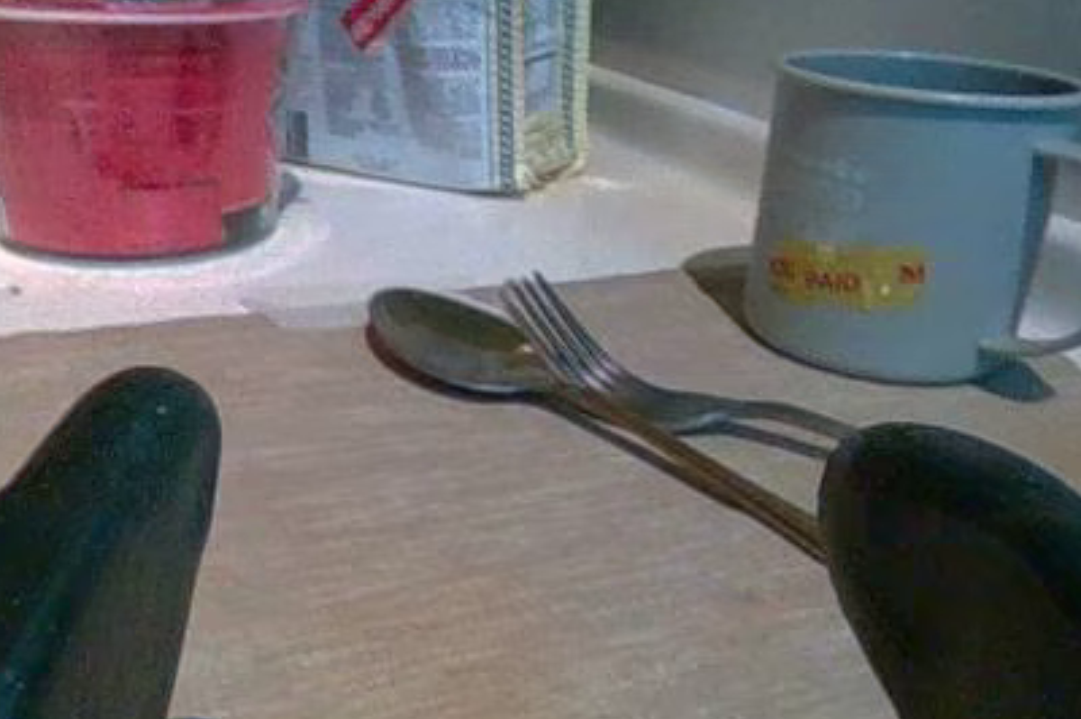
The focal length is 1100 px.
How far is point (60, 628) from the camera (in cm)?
6.5
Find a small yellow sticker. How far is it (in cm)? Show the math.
Pixel: (806, 274)
Opposite edges: (768, 272), (924, 280)
Size in the image = sqrt((924 - 768)^2 + (280 - 272)^2) = 156 px
Actual size: about 4.2 cm
Distance from the camera = focal length * actual size / size in the image = 1100 * 4.2 / 156 = 29.6 cm
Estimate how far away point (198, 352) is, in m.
0.301
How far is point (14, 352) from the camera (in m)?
0.294
